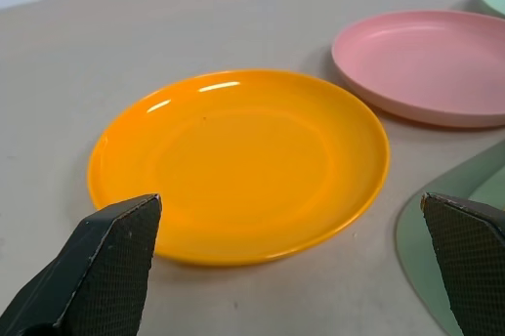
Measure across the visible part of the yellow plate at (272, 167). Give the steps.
Real size ~ 19.1 cm
Opposite edges: (89, 167), (387, 167)
Size in pixels = 387 - 89 = 298 px
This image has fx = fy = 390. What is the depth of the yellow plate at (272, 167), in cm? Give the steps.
Depth = focal length * real size / size in pixels = 390 * 19.1 / 298 = 25.0 cm
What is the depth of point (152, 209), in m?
0.097
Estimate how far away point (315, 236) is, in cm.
20.8
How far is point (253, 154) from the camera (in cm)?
27.2
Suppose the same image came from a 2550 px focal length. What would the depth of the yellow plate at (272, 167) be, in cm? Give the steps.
Depth = focal length * real size / size in pixels = 2550 * 19.1 / 298 = 163.4 cm
